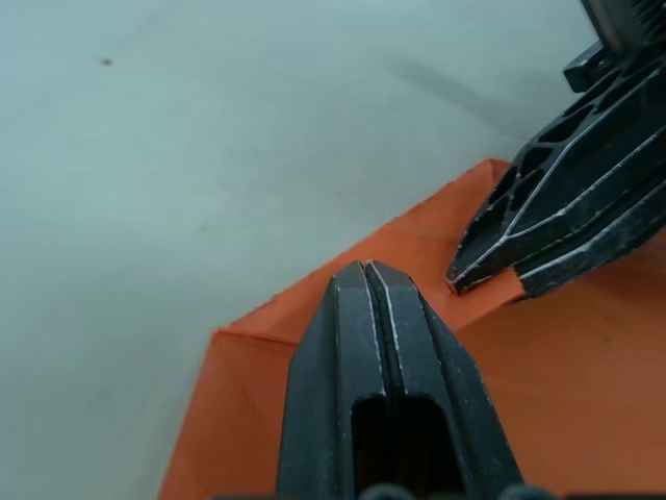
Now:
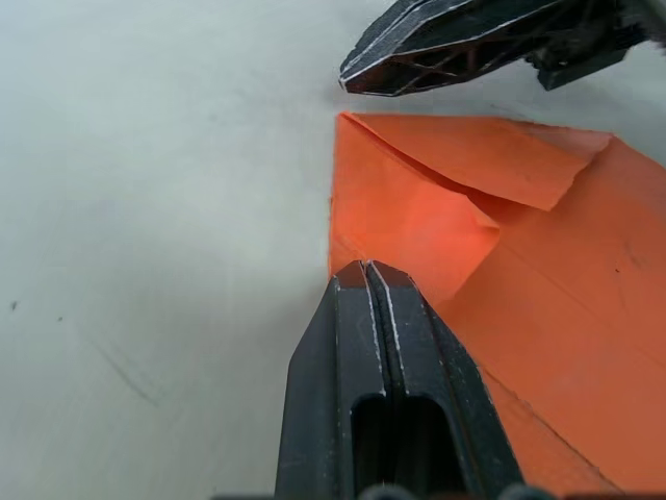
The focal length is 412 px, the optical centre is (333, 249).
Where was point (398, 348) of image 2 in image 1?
on the gripper
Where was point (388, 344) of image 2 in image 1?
on the gripper
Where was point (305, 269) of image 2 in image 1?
hidden
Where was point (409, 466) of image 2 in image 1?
on the gripper
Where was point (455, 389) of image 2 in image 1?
on the gripper
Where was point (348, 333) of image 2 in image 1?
on the gripper
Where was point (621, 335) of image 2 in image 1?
out of view
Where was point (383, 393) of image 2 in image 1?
on the gripper
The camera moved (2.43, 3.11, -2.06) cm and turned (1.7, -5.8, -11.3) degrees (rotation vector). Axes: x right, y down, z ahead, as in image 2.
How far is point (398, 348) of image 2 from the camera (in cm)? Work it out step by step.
In image 1: it moves with the camera, so can't triangulate
Depth ≈ 6.4 cm
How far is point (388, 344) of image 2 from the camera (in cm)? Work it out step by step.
In image 1: it moves with the camera, so can't triangulate
Depth ≈ 6.6 cm
